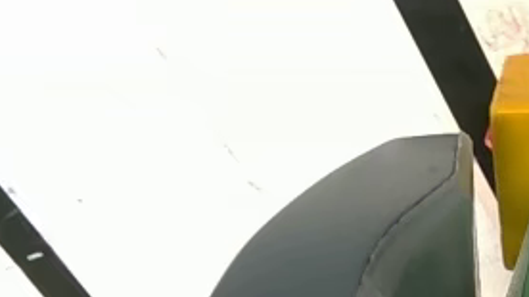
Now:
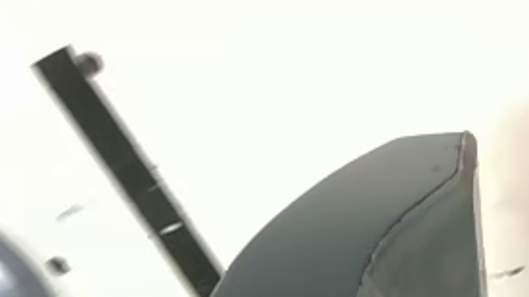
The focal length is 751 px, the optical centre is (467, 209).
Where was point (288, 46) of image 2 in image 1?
[130, 66]
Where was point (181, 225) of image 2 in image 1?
[43, 253]
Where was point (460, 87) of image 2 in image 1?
[317, 108]
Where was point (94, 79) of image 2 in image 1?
out of view
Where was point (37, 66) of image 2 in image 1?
out of view
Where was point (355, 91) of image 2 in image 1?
[207, 113]
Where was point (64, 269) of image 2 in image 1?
out of view
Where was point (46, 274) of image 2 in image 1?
out of view
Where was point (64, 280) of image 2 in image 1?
out of view
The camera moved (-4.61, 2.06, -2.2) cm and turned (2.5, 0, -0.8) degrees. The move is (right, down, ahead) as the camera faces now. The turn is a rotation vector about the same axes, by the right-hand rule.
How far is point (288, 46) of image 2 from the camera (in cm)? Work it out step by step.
Same point in image 1: (130, 66)
Lens distortion: small
With the camera's turn undone = (130, 66) rotated by (-2.5, 0, 0.8) degrees = (134, 95)
Parallax in x = 134 − 288 = -154 px
Pixels from centre = 134 − 467 = -333 px
Depth = (focal length × move right − pixels from centre × move ahead) / parallax = (751 × (-4.61) − (-333) × (-2.2)) / (-154) = (-3462.11 − 732.6) / (-154) = -4194.71 / (-154) = 27.2 cm
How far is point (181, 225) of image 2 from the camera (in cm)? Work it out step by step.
Same point in image 1: (43, 253)
Lens distortion: small
With the camera's turn undone = (43, 253) rotated by (-2.5, 0, 0.8) degrees = (41, 280)
Parallax in x = 41 − 181 = -140 px
Pixels from centre = 41 − 467 = -426 px
Depth = (focal length × move right − pixels from centre × move ahead) / parallax = (751 × (-4.61) − (-426) × (-2.2)) / (-140) = (-3462.11 − 937.2) / (-140) = -4399.31 / (-140) = 31.4 cm
